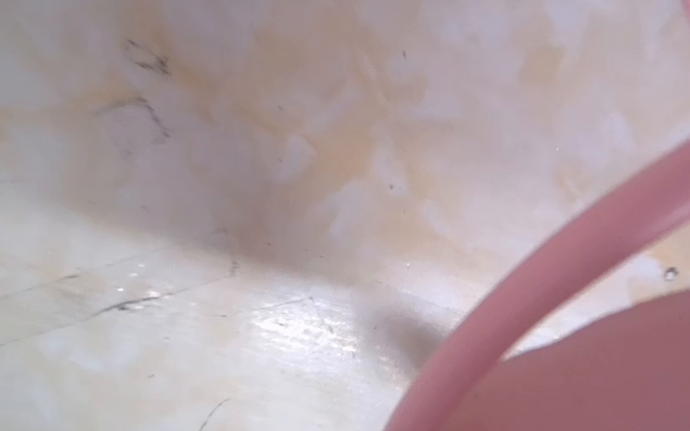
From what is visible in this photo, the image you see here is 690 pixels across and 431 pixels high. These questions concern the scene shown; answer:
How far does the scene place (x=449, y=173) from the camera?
132mm

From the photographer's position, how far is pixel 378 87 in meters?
0.127

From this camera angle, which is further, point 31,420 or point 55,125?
point 31,420

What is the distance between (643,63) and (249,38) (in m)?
0.093

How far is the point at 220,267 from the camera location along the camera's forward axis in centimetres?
13.9

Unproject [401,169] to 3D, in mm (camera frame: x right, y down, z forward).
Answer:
(15, -11, 132)

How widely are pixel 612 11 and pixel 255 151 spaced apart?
0.090 metres

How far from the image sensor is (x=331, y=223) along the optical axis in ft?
0.445

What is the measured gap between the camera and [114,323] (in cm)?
14.3

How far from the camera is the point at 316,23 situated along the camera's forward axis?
0.404ft

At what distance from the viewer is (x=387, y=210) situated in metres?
0.135

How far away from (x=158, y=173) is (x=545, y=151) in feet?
0.314

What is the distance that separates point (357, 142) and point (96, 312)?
3.17 inches

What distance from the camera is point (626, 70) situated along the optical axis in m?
0.125

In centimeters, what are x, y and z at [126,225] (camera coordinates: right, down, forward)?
(-5.4, 0.3, 13.6)

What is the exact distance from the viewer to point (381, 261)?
138mm

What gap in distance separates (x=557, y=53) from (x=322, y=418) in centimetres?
11.1

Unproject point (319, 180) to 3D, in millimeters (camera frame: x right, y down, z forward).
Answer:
(-6, -8, 133)

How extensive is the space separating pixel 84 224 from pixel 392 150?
79 millimetres
